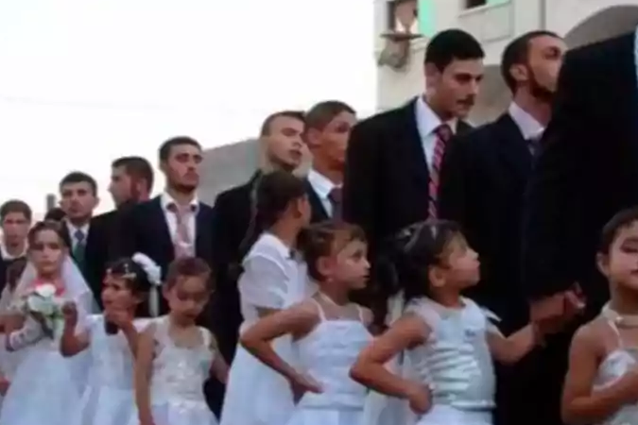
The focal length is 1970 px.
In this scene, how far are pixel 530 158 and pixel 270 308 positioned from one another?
1.52m

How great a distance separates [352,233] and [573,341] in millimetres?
1856

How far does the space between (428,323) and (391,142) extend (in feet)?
3.93

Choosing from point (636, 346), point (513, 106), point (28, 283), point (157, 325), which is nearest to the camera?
point (636, 346)

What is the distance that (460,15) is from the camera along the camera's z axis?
36125mm

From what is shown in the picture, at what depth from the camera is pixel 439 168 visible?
703cm

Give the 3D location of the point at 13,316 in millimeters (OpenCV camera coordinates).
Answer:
(-1668, 571, 10804)

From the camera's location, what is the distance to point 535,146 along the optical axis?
6.62 meters

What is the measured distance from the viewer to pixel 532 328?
5.74m

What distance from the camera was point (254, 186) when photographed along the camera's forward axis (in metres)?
8.39

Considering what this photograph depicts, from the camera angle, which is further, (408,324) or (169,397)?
(169,397)

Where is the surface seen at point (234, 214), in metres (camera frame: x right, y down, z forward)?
(-0.39, 0.01, 9.05)

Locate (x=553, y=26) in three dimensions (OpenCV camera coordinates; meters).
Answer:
(3.93, -3.12, 33.05)

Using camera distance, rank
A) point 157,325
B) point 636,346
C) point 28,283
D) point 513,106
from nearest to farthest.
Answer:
point 636,346 < point 513,106 < point 157,325 < point 28,283

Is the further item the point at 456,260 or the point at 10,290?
the point at 10,290

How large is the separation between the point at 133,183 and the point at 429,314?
507 cm

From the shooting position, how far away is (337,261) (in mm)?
7127

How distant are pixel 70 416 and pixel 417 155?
3936mm

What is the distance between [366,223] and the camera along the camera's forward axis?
7.38 metres

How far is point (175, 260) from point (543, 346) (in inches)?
136

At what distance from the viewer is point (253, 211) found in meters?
8.18

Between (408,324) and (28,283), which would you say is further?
(28,283)

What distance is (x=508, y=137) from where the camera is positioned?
6.60 meters
